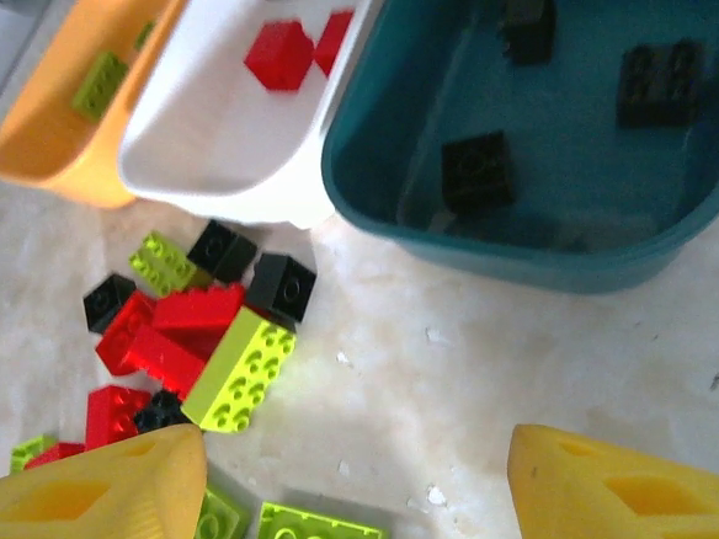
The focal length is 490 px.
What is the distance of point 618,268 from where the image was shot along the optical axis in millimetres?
157

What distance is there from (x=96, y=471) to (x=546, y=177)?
9.04 inches

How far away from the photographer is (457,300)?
24.3cm

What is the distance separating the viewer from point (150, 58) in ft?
1.166

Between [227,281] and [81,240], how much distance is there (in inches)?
7.72

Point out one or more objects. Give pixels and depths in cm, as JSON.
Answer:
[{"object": "loose legos", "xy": [241, 369], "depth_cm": 25.2}, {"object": "desk", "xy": [478, 372], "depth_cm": 22.6}]

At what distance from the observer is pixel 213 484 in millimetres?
265

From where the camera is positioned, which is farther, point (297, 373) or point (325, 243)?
point (325, 243)

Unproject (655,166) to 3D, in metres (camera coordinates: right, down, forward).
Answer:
(0.135, -0.047, 0.220)

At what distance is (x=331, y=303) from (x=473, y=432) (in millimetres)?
104

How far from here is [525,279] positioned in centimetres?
20.9

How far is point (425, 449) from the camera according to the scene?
0.732 ft

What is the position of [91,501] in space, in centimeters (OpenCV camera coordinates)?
(-3.9, 3.4, 7.0)

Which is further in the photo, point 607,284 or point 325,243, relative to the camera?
point 325,243

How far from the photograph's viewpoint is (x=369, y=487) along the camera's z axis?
0.228 m

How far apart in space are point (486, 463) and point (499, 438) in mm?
12

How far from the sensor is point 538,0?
9.71 inches

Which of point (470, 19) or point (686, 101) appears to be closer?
point (686, 101)
